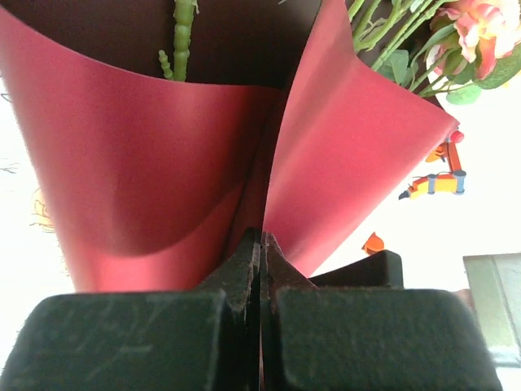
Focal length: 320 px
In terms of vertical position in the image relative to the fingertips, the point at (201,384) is further down.
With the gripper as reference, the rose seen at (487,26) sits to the right.
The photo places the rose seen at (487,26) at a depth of 23.9 cm.
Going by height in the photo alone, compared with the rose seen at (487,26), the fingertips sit lower.
